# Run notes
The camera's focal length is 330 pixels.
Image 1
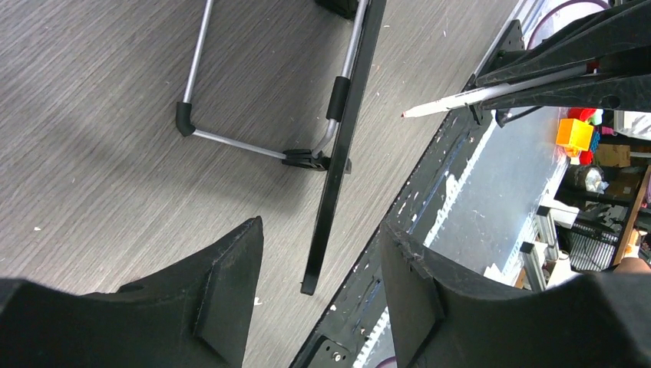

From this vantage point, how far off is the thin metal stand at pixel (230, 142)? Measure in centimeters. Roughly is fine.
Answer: The camera is 28 cm from the thin metal stand at pixel (230, 142).
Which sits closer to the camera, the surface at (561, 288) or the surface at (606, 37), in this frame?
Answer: Looks like the surface at (561, 288).
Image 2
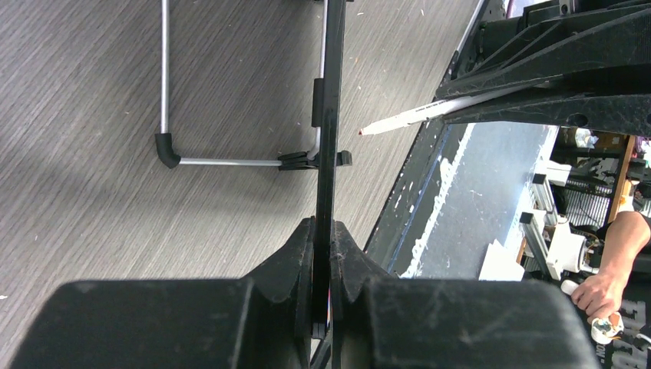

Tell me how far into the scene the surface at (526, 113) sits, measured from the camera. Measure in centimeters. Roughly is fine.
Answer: Looks like 20 cm.
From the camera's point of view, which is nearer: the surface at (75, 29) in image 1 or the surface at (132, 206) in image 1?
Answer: It looks like the surface at (75, 29) in image 1 is nearer.
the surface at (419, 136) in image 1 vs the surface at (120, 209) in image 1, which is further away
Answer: The surface at (419, 136) in image 1 is the farther one.
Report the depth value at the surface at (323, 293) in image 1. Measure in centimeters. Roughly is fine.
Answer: About 40 cm.
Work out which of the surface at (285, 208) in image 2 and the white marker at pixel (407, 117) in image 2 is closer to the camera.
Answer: It's the white marker at pixel (407, 117) in image 2.
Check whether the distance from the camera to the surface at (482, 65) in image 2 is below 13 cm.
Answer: no
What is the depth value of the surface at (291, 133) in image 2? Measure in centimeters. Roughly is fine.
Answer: The camera is 31 cm from the surface at (291, 133) in image 2.
